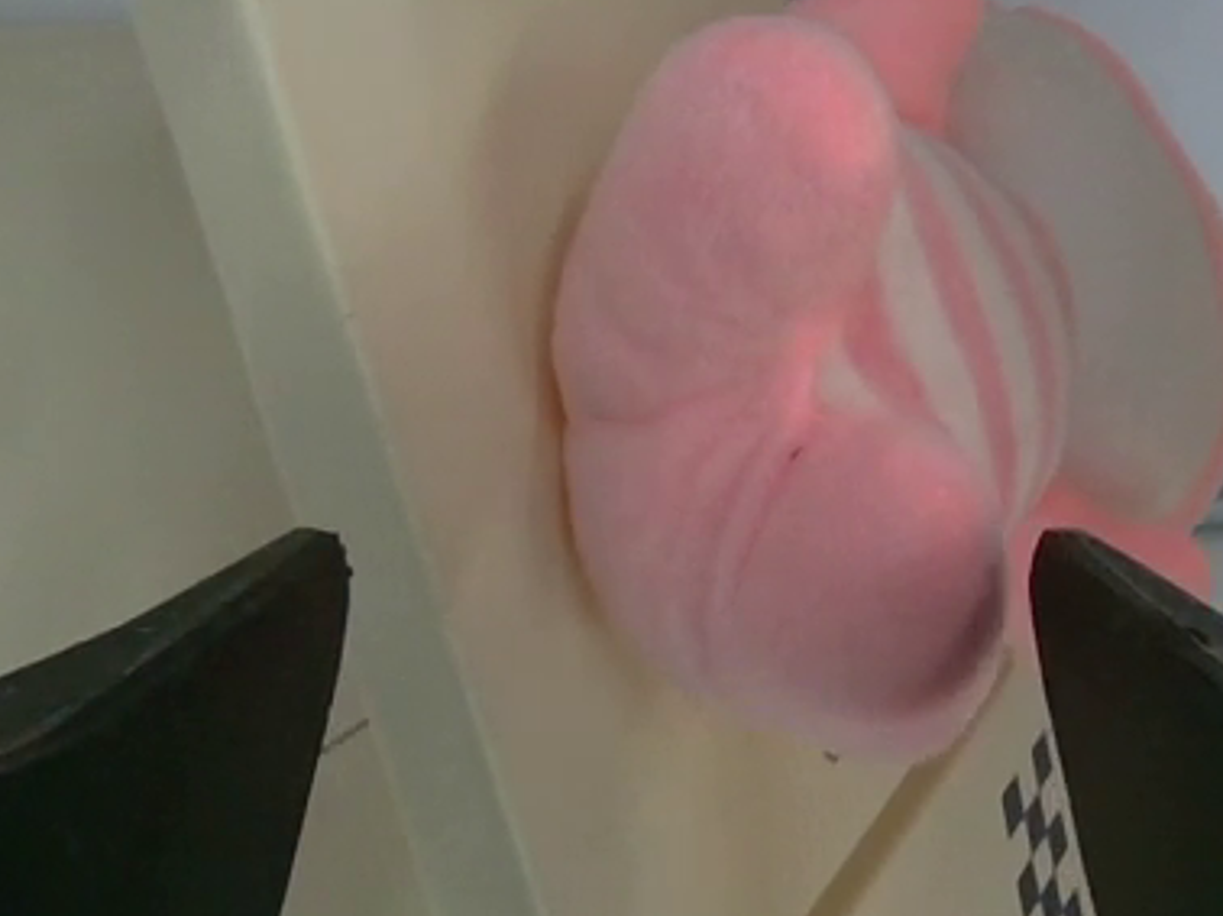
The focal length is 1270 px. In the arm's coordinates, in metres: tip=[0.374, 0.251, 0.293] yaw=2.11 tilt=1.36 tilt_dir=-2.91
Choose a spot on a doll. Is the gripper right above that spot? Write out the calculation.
Doll: at (865, 419)
Spot straight below the gripper: (437, 585)
Offset right in the image ≈ 0.016 m
Offset up in the image ≈ 0.017 m
Image right, in the arm's axes = (cos(yaw), sin(yaw)) = (cos(2.11), sin(2.11)) = (-0.513, 0.858)
Image up, in the arm's axes = (-sin(yaw), cos(yaw)) = (-0.858, -0.513)
Move = offset right · image right + offset up · image up = 0.016 · (-0.513, 0.858) + 0.017 · (-0.858, -0.513) = (-0.023, 0.005) m
Target = tip + move = (0.374, 0.251) + (-0.023, 0.005) = (0.351, 0.256) m
Length of the move = √((-0.023)² + 0.005²) = 0.024 m
Lined up (within 0.02 m)? 0.024 ≥ 0.02, so no
